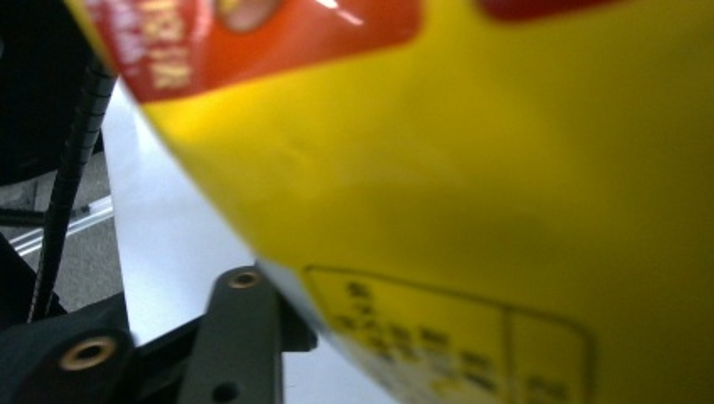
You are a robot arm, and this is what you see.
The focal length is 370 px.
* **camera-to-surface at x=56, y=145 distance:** 101.4 cm
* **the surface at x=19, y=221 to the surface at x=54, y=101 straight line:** 39.4 cm
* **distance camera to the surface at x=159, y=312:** 17.1 cm
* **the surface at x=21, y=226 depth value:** 105.6 cm
